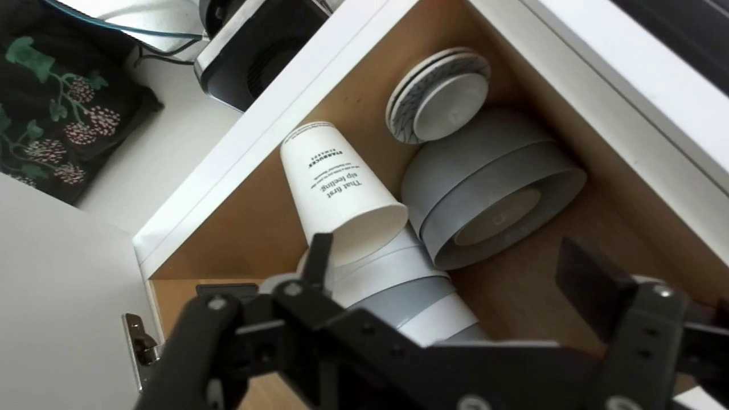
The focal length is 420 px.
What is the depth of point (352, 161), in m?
0.304
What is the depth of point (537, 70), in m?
0.223
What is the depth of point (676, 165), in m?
0.184
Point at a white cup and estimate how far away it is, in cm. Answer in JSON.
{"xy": [348, 205], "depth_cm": 27.4}
